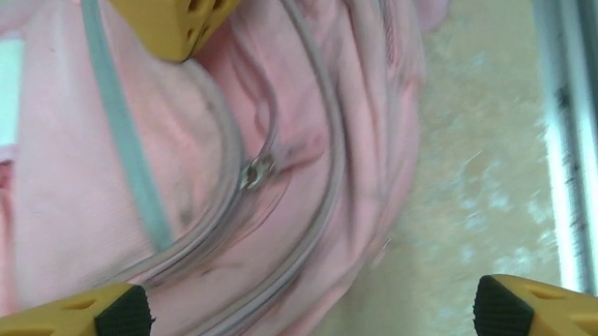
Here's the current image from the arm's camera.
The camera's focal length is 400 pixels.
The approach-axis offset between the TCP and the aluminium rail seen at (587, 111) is 13.3 cm.
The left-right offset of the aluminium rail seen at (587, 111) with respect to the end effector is 15.0 cm to the right.
